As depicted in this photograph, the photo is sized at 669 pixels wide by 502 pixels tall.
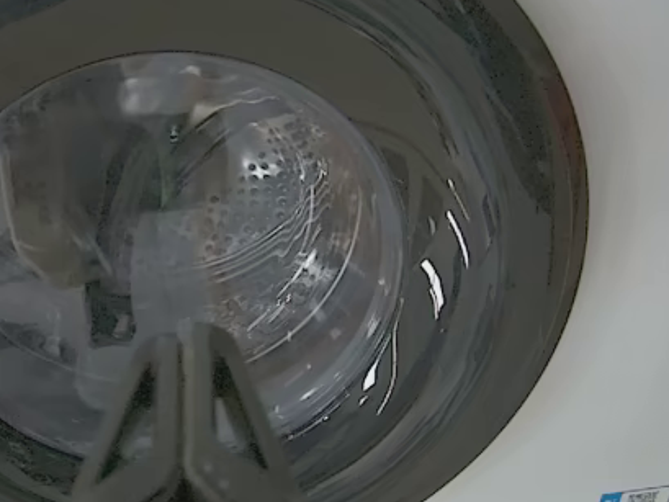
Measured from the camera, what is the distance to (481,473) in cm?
62.5

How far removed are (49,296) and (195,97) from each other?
0.161m

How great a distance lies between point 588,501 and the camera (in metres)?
0.669

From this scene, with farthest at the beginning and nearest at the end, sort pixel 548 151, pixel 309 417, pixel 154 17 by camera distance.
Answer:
pixel 309 417 > pixel 548 151 > pixel 154 17

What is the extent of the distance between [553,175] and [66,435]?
0.341 metres

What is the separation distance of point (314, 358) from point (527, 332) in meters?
0.132

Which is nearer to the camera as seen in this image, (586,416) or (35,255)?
(35,255)

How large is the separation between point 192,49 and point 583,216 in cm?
23.5

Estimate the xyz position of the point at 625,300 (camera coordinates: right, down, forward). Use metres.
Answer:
(0.178, 0.031, 0.548)

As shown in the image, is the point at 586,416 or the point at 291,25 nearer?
the point at 291,25

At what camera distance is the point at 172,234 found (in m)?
0.489

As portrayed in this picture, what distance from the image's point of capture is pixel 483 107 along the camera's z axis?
423 mm

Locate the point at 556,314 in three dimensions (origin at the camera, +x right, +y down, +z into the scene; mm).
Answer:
(128, 38, 511)

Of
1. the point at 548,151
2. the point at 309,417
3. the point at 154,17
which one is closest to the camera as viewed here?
the point at 154,17

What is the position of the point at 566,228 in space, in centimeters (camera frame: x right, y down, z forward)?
(12.5, -1.3, 47.5)

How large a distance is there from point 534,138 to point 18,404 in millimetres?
350

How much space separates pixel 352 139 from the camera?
44.2 centimetres

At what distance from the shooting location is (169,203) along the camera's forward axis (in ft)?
1.559

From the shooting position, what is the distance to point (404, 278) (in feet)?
1.644

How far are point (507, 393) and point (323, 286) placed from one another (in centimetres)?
13.5

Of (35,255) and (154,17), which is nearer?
(154,17)

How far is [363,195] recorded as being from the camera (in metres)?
0.474

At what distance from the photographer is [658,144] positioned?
1.580 feet
